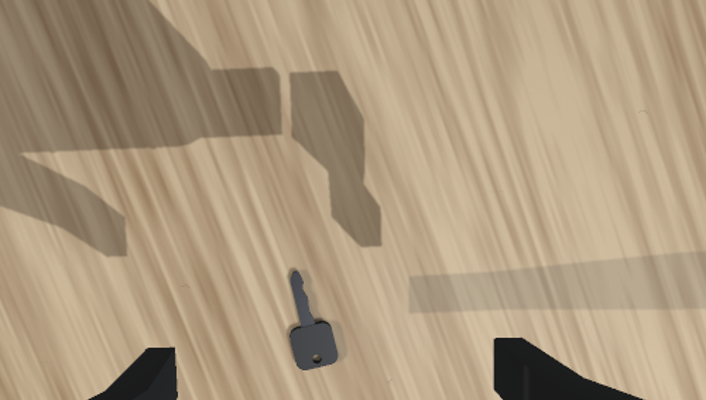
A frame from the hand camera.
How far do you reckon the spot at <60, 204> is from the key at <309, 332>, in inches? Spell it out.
Five inches.
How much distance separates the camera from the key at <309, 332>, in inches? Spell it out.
Eight inches.
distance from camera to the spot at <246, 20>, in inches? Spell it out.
Eight inches.
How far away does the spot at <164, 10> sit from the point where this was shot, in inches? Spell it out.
Eight inches.
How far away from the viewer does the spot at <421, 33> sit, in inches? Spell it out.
Nine inches.
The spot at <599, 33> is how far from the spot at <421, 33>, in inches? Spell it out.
Three inches.
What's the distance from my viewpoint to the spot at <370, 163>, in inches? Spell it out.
Nine inches.
